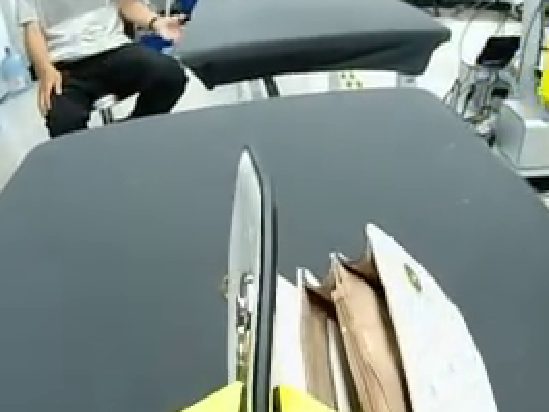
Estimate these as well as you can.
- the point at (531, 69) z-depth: 1.69m
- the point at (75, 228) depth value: 0.47m
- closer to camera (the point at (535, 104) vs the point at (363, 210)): the point at (363, 210)
